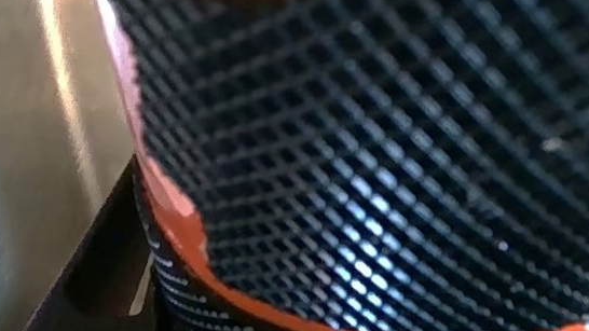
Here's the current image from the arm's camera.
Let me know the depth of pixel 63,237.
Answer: 21.1 inches
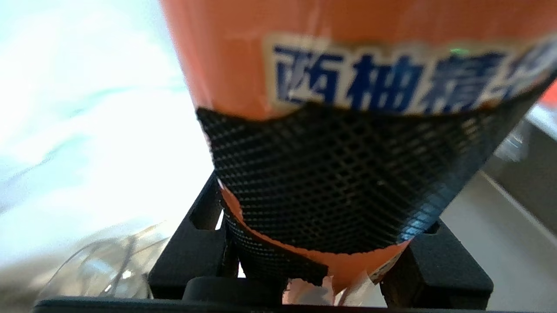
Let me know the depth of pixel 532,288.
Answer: 21.4 inches
